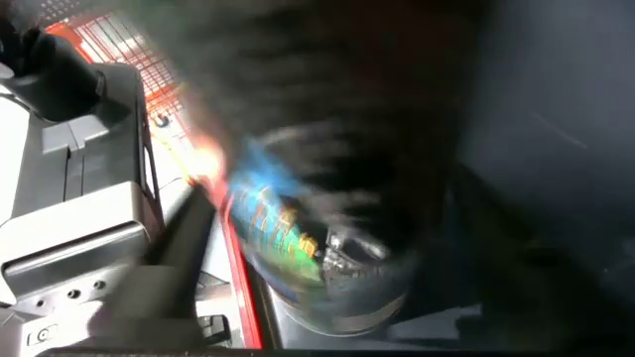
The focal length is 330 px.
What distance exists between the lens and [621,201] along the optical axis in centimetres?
15.6

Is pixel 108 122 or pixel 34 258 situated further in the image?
pixel 108 122

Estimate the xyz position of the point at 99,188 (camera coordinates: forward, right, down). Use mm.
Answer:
(349, -235, 12)

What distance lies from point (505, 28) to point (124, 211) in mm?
370

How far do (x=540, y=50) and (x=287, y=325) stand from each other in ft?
0.74

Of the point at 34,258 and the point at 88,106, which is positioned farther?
the point at 88,106

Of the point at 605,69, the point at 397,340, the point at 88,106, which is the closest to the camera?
the point at 397,340

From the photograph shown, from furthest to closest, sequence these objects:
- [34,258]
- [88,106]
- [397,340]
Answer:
[88,106] → [34,258] → [397,340]

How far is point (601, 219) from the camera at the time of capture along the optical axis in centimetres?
15.3

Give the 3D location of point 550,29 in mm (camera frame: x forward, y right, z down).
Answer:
(210, 153, -98)

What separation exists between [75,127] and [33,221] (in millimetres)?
117

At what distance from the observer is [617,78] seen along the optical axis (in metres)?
0.18

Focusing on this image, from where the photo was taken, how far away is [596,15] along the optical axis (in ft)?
0.67

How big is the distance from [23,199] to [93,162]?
3.00 inches

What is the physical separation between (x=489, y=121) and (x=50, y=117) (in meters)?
0.46

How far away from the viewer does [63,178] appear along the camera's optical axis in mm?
358

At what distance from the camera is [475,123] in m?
0.19

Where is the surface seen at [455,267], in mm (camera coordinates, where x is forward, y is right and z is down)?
(156, 68, 43)

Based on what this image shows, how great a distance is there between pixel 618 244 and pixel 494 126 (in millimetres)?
81

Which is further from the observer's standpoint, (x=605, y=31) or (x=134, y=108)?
(x=134, y=108)

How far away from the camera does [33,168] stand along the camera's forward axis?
36.4cm

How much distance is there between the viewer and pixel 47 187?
1.152 ft

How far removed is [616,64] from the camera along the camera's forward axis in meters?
0.19
